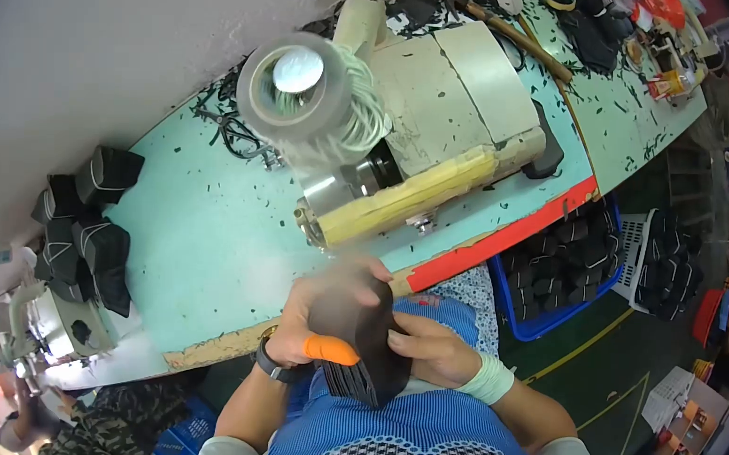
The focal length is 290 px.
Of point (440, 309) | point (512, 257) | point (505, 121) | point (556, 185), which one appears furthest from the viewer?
point (512, 257)

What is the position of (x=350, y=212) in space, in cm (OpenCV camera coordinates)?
(-1.7, -1.8, 35.1)

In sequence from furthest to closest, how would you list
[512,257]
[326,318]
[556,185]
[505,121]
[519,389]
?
[512,257] > [556,185] > [505,121] > [519,389] > [326,318]

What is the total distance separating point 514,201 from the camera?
48.8 cm

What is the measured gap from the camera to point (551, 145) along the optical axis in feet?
1.368

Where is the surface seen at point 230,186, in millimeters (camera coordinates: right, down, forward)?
(-253, -79, 504)

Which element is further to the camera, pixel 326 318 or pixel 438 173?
pixel 438 173

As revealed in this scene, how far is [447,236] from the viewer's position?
497 mm

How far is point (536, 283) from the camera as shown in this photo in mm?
1036

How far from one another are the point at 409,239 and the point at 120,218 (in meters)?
0.669

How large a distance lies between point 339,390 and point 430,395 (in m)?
0.099

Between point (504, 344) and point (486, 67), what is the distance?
133.5 centimetres

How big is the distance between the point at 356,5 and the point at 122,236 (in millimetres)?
657

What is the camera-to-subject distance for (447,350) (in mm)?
242

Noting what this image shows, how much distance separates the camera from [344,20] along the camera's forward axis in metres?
0.223

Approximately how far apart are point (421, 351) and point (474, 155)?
0.792 ft

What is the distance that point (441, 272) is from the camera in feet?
1.641

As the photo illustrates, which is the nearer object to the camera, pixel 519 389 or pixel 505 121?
pixel 519 389

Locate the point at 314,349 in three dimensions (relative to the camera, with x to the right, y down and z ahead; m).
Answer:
(-0.037, 0.094, 0.207)

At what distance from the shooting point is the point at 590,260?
89.0 cm

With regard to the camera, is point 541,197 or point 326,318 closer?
point 326,318

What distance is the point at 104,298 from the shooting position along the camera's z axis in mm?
470

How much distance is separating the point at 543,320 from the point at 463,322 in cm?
91.4
